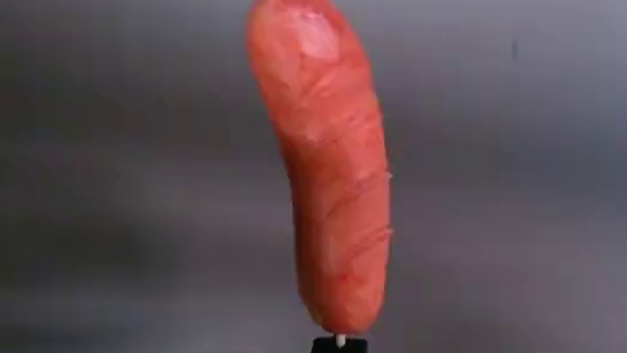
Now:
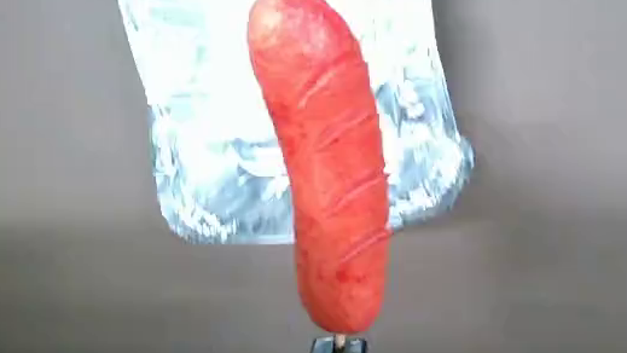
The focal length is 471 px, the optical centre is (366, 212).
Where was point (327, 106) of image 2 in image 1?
moved
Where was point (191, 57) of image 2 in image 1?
out of view
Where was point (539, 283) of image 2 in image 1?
out of view
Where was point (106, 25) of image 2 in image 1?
out of view
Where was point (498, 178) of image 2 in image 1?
out of view
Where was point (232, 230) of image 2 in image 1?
out of view
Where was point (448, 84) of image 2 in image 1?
out of view
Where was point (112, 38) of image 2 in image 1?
out of view
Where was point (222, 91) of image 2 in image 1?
out of view
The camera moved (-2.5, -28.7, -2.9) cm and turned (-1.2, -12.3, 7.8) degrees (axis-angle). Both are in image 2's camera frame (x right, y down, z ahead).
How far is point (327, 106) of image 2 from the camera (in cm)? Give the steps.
Match in image 1: it moved, so can't triangulate
Estimated depth ~ 10.8 cm
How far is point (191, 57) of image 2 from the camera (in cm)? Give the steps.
Match in image 1: out of view, so can't triangulate
Estimated depth ~ 24.2 cm
